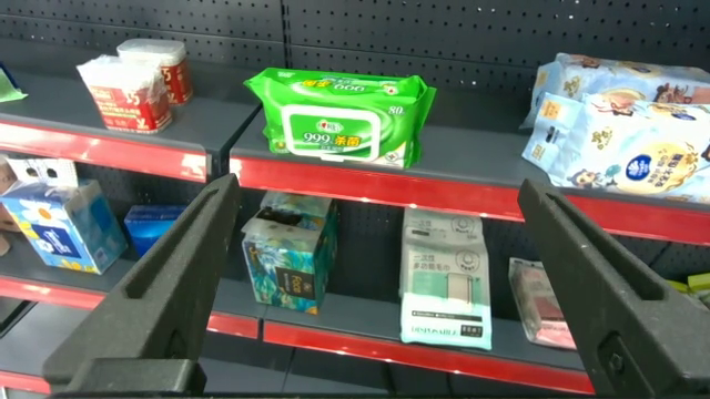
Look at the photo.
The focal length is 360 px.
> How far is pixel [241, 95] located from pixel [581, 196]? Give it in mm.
Around 515 mm, point to point.
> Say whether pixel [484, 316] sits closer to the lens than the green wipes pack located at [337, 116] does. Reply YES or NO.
NO
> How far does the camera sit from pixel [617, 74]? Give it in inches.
Around 19.2 in.
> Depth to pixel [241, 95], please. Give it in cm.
About 59.5 cm from the camera.
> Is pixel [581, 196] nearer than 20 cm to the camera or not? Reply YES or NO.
NO
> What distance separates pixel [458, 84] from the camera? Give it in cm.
It's about 65.8 cm away.
